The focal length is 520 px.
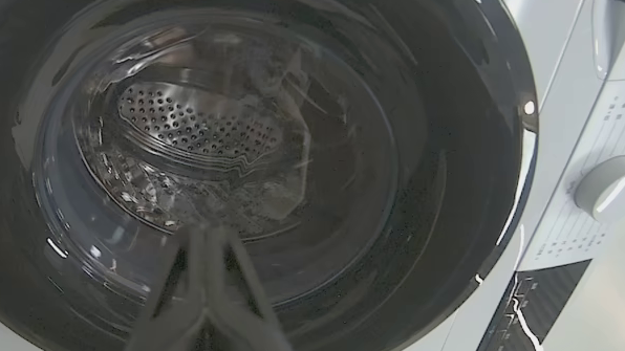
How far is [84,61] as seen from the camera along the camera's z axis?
0.336 meters

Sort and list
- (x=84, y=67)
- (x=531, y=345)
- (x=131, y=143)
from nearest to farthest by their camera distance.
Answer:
1. (x=84, y=67)
2. (x=131, y=143)
3. (x=531, y=345)

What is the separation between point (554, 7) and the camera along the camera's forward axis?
36.2cm

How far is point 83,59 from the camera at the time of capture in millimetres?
333

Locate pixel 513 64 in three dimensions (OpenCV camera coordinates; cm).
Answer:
(12.3, -7.0, 34.9)

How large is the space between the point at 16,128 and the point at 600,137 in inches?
17.42

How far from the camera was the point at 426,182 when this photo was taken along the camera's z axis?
1.387 ft

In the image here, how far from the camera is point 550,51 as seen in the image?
382mm

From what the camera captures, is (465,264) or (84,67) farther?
(465,264)

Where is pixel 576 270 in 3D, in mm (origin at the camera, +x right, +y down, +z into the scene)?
(239, 88, 527)

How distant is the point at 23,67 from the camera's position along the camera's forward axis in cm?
31.4

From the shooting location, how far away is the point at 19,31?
295 mm

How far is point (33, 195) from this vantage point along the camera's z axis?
382mm

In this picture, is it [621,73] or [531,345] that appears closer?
[621,73]

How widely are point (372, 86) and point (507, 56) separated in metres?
0.086

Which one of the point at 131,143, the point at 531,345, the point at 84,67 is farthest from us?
the point at 531,345

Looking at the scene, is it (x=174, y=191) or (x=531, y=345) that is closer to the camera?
(x=174, y=191)

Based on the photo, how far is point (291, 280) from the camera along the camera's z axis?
0.497 metres

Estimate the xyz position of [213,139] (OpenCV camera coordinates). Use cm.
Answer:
(-8.7, -3.1, 43.9)

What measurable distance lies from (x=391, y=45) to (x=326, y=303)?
25.1cm

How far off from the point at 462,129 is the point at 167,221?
274mm

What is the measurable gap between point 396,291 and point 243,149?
182mm
